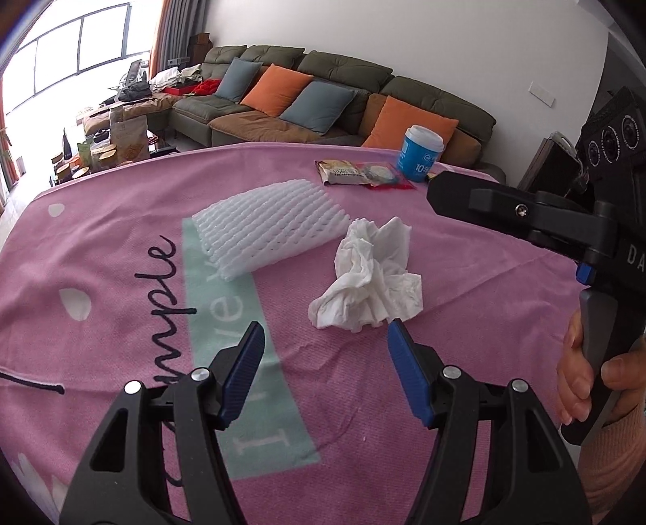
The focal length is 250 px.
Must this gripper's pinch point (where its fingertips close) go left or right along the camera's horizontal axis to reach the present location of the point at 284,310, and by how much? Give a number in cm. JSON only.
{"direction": "left", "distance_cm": 2.6}

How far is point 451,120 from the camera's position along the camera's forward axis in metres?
0.97

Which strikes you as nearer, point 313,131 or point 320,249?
point 320,249

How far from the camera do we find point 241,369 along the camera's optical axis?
0.08m

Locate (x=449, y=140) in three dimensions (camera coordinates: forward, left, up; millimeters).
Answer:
(1029, -617, 599)

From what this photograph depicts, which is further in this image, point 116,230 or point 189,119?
point 189,119

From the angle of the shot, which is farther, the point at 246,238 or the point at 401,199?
the point at 401,199

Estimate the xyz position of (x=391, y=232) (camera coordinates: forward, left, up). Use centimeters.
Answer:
(20.1, -5.3, 2.3)

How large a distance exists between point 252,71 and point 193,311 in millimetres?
2063

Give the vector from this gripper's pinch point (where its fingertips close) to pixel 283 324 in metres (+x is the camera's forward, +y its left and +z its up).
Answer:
(0.014, 0.026, -0.004)

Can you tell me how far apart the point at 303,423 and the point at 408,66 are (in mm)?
1783

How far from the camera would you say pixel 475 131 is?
40.43 inches

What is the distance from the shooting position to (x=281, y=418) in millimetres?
107

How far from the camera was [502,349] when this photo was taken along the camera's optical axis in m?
0.16

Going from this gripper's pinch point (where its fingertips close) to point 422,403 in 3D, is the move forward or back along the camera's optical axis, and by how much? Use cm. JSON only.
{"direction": "back", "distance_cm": 6.3}

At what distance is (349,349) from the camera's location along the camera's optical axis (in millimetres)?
143

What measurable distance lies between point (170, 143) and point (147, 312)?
225.4cm

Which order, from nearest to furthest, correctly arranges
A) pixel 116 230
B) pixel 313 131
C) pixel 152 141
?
pixel 116 230 → pixel 152 141 → pixel 313 131

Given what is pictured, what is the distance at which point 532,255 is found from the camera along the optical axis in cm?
29.0

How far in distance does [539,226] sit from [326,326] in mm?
117

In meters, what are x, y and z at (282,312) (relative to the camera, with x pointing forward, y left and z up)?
(0.150, 0.027, -0.032)

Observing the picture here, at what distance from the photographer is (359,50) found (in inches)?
49.97

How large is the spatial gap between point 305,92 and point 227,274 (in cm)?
156.6

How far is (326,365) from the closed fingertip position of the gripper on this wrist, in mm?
25

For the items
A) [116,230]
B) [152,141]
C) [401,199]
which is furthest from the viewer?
[152,141]

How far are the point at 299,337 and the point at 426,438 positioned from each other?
101 mm

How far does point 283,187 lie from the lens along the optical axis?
204 mm
